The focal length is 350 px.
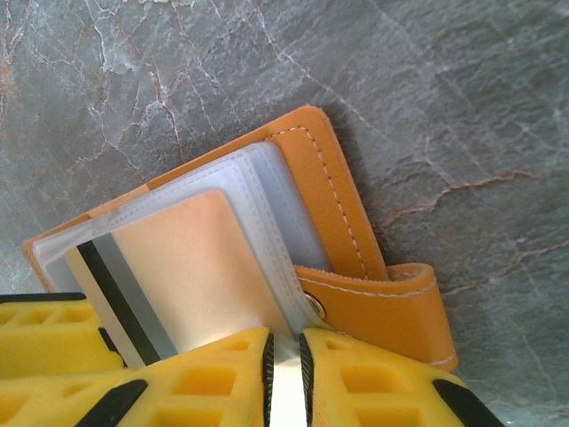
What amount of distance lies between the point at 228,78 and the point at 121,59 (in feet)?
0.131

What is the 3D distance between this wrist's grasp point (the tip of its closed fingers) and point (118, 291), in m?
0.052

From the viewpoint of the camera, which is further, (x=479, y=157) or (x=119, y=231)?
(x=119, y=231)

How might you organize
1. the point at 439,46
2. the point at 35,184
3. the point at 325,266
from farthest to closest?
the point at 35,184, the point at 325,266, the point at 439,46

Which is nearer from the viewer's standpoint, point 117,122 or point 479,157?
point 479,157

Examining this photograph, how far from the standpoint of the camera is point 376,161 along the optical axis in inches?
2.96

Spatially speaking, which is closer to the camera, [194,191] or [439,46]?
[439,46]

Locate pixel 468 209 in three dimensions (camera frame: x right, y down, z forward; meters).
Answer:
(0.036, 0.000, 0.069)

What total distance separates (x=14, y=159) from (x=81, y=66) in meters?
0.071

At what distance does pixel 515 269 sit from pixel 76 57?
13.6 cm

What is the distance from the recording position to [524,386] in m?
0.075

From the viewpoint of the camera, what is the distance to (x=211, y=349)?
0.076 m

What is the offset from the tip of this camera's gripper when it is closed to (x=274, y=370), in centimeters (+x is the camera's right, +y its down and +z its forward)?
(-0.4, 0.8, 0.1)

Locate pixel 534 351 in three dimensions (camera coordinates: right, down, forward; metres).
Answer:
(0.051, 0.029, 0.072)

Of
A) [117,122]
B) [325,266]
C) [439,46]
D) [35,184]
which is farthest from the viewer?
[35,184]

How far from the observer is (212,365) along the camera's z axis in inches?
2.74

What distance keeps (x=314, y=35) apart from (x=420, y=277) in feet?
0.182

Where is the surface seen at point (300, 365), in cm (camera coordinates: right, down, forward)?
(0.3, 4.0, 9.1)

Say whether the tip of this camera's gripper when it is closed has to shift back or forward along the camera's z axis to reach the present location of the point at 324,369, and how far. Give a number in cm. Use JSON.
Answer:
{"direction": "back", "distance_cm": 2.6}

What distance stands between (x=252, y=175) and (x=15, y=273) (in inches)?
7.39

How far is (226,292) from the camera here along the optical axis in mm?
90

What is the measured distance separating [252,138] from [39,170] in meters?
0.114

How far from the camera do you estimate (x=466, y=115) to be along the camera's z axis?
0.211ft

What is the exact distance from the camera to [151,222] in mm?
92

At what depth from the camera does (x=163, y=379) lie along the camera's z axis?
63 mm

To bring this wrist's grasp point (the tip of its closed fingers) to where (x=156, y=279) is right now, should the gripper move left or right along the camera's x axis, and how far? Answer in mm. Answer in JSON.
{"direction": "left", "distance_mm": 37}

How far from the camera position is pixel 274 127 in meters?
0.079
